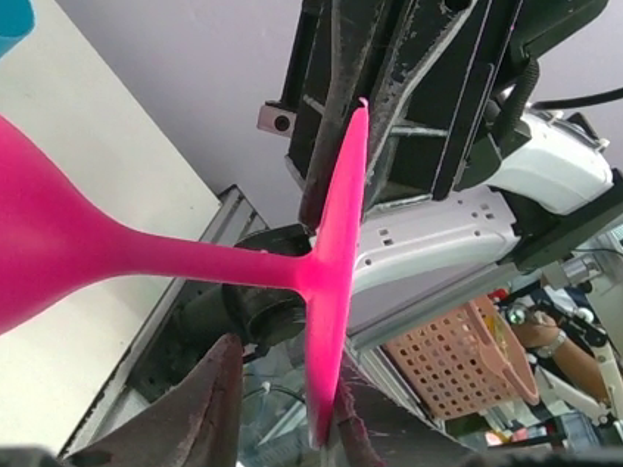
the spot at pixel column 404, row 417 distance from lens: 9.0 cm
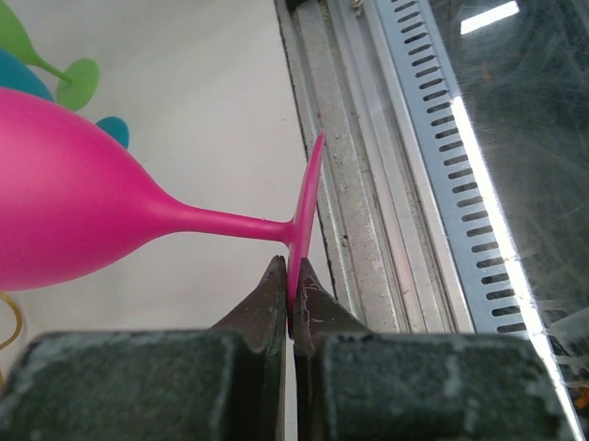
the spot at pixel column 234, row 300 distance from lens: 31.9 cm
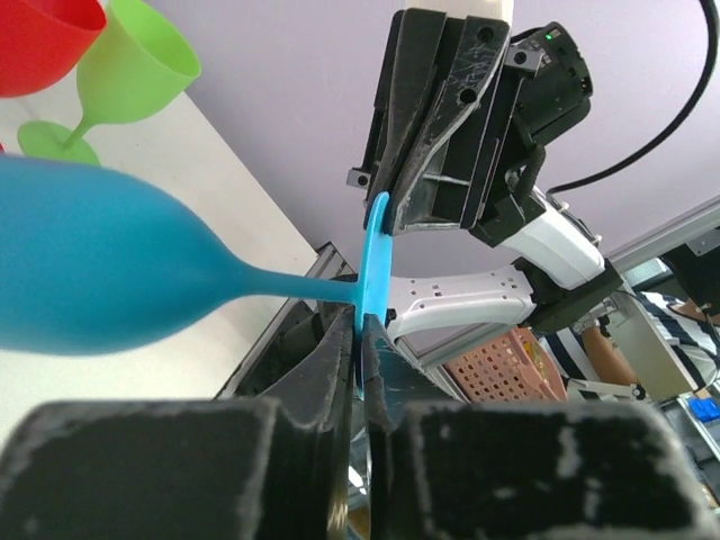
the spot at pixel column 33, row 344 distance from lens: 14.9 cm
